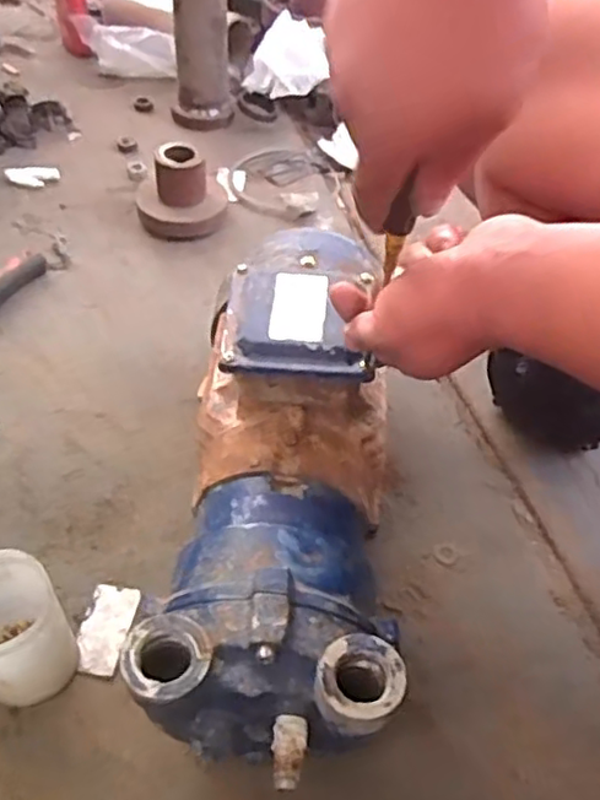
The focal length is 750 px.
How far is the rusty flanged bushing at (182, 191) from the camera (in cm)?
93.7
